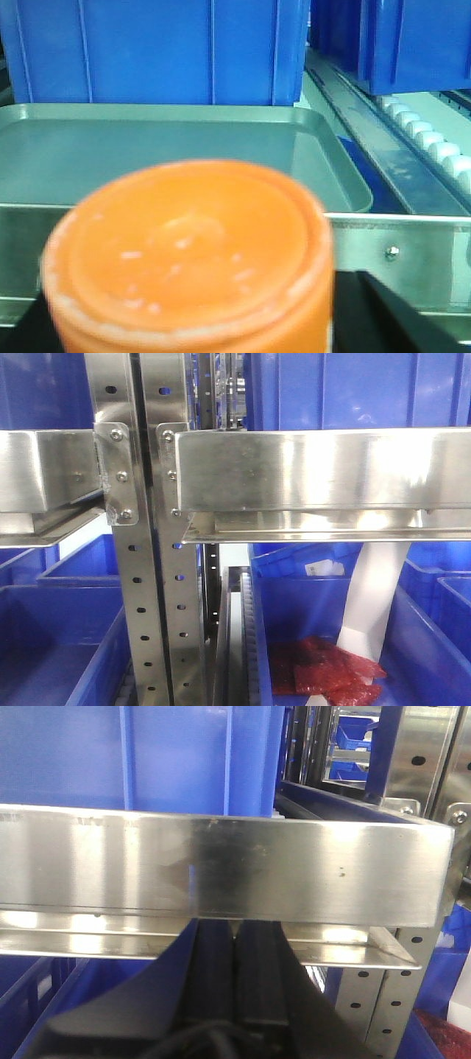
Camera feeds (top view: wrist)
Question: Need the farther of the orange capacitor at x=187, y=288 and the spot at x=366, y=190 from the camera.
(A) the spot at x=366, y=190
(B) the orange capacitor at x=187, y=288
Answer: A

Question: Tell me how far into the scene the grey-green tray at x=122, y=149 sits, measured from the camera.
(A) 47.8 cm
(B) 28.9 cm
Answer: A

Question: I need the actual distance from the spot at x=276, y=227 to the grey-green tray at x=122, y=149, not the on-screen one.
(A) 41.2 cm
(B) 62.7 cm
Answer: A

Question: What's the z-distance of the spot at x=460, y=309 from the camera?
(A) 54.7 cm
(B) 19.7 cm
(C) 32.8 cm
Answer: C

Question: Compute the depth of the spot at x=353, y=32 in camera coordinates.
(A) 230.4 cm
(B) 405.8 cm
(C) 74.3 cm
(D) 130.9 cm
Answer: C

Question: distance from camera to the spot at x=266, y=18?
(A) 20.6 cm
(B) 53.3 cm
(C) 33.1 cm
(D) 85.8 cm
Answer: B

